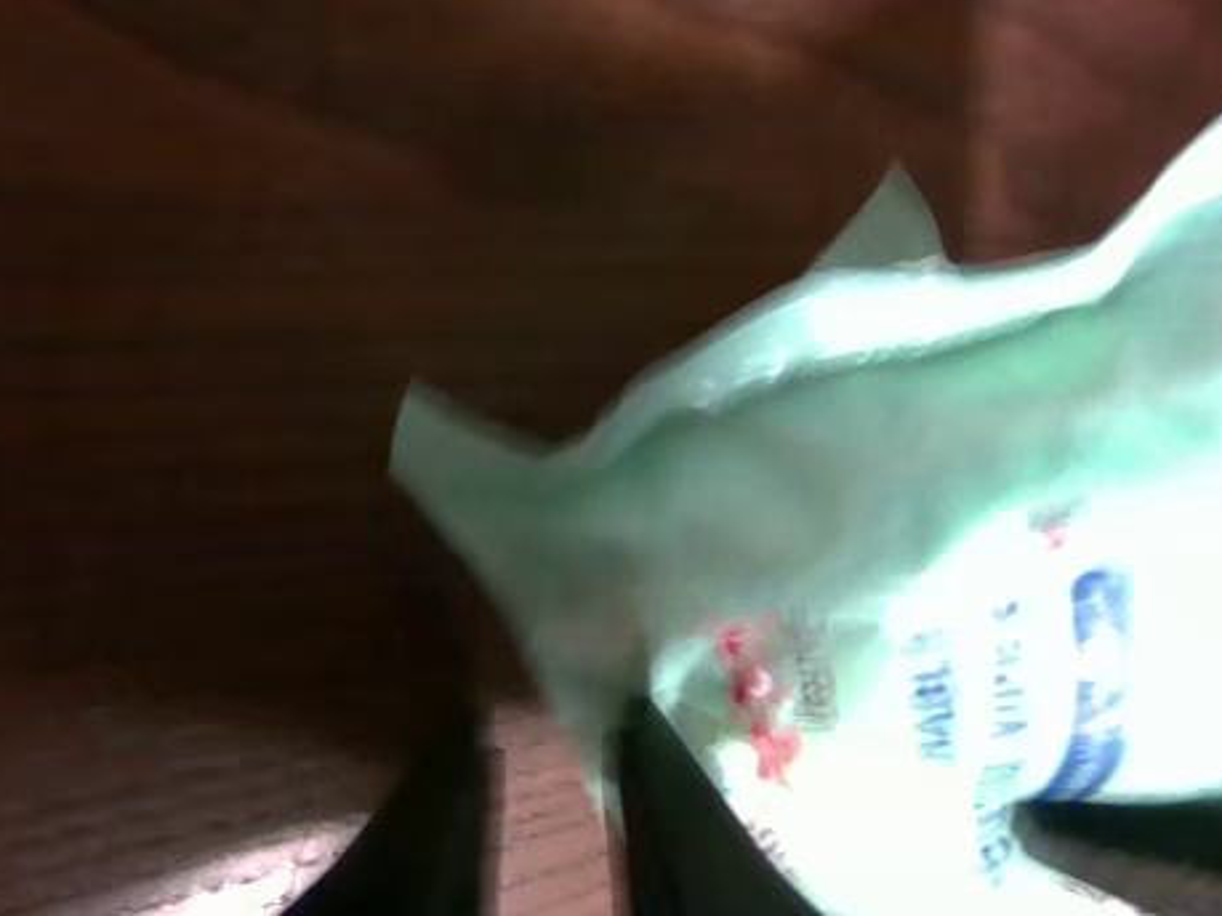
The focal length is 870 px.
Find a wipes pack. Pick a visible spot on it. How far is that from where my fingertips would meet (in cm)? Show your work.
Where the fingertips would meet: at (535, 744), depth ≈ 9.5 cm
Wipes pack: at (943, 533), depth ≈ 9.9 cm
Ahead = object depth − fingertip depth = 9.9 − 9.5 = 0.4 cm
Right of the fingertips ≈ 4.7 cm
Down from the fingertips ≈ -2.3 cm
Distance = √(ahead² + right² + down²) = √(0.4² + 4.7² + (-2.3)²) = 5.2 cm
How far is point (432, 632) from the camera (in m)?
0.092
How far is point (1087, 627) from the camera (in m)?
0.095
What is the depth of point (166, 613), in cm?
7.8
